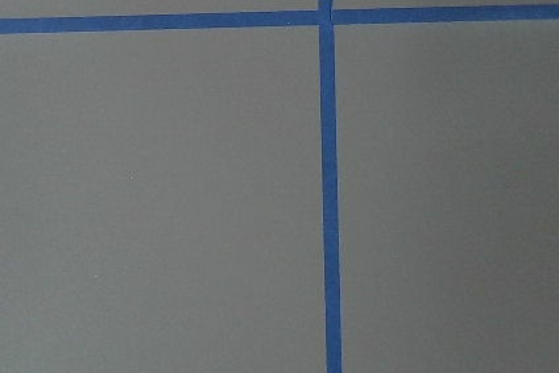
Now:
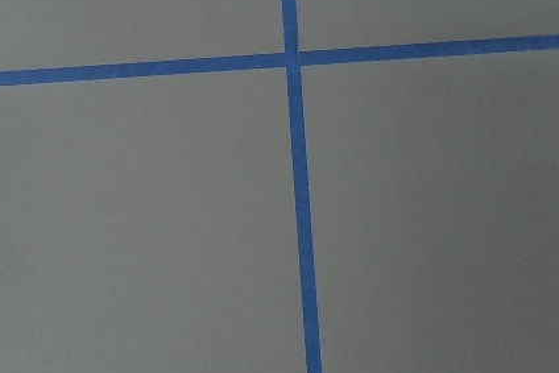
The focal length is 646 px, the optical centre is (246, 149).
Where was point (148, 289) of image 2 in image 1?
[165, 252]
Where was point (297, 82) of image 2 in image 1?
[330, 42]
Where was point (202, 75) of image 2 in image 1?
[230, 31]
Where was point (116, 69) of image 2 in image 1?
[140, 20]
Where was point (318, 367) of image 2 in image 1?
[339, 339]
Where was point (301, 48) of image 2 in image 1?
[335, 6]
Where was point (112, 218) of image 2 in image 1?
[130, 177]
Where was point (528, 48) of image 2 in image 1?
out of view
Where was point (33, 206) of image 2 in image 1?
[47, 161]
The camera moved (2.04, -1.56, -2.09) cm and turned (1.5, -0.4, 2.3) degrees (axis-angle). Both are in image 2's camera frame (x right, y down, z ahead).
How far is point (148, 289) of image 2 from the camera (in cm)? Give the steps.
Same point in image 1: (165, 252)
Lens distortion: small
Without the rotation = (165, 252) rotated by (-1.5, 0.4, -2.3) degrees = (174, 272)
Parallax in x = 174 − 148 = 26 px
Pixels from centre = 174 − 246 = -72 px
Depth = (focal length × move right − pixels from centre × move ahead) / parallax = (646 × 2.04 − (-72) × (-2.09)) / 26 = (1317.84 − 150.48) / 26 = 1167.36 / 26 = 44.9 cm
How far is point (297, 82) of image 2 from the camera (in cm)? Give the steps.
Same point in image 1: (330, 42)
Lens distortion: small
Without the rotation = (330, 42) rotated by (-1.5, 0.4, -2.3) degrees = (330, 56)
Parallax in x = 330 − 297 = 33 px
Pixels from centre = 330 − 246 = 84 px
Depth = (focal length × move right − pixels from centre × move ahead) / parallax = (646 × 2.04 − 84 × (-2.09)) / 33 = (1317.84 − (-175.56)) / 33 = 1493.4 / 33 = 45.3 cm
